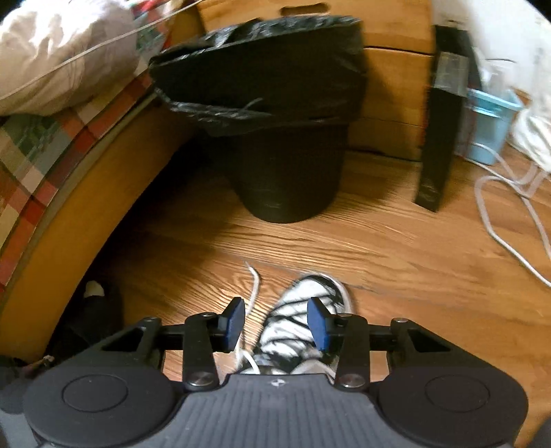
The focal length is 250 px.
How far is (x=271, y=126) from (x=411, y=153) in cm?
36.5

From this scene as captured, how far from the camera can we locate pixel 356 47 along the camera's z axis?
0.206 metres

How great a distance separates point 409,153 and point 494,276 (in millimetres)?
298

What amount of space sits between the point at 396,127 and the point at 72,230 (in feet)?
1.942

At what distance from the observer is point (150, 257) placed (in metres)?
0.449

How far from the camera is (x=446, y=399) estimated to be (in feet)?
0.134

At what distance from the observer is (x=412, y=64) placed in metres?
0.308

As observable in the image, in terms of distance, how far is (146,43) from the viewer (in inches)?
11.64

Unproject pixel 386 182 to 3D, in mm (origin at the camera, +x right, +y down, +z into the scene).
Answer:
(212, -119, 449)

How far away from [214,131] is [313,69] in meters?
0.119

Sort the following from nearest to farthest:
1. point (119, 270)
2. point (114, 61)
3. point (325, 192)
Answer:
point (114, 61), point (325, 192), point (119, 270)

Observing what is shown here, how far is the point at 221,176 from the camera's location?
0.549 m

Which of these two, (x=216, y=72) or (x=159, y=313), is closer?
(x=216, y=72)

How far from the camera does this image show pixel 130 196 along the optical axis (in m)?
0.390

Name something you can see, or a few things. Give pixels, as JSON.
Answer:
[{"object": "shoe", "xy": [303, 310]}]

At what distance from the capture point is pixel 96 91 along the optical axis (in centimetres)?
24.3

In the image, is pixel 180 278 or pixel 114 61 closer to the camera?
pixel 114 61

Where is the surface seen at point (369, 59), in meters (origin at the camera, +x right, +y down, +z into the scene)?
(0.163, -0.319, 0.336)
